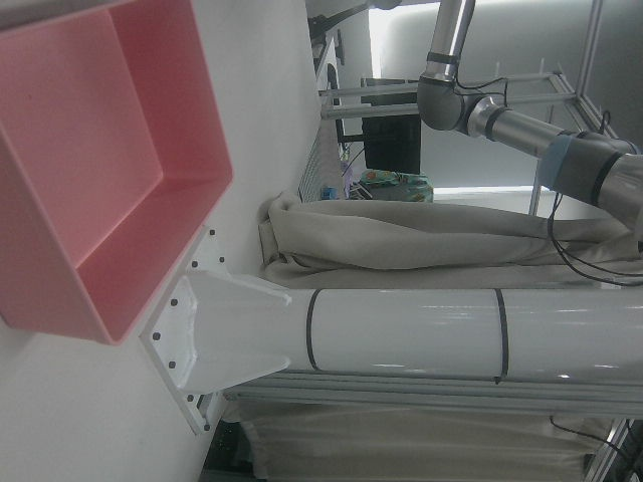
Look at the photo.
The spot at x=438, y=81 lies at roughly 1185 mm from the camera.
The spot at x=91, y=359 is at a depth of 496 mm.
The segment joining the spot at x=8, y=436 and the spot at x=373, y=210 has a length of 822 mm.
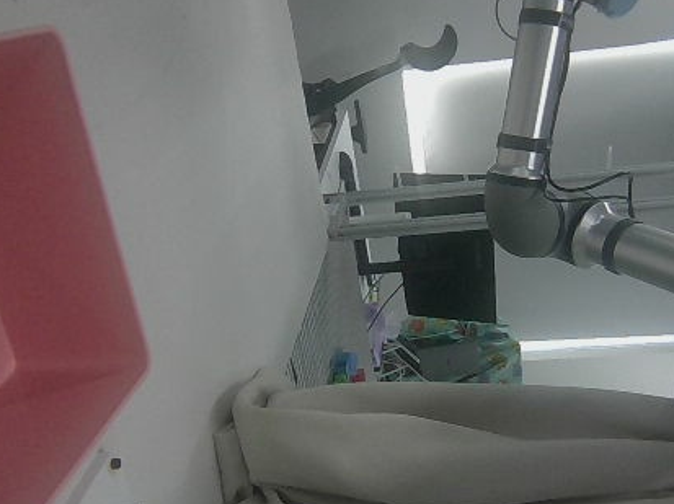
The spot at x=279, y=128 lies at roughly 1390 mm from the camera.
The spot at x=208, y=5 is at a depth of 1058 mm.
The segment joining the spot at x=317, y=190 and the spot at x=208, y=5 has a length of 654 mm.
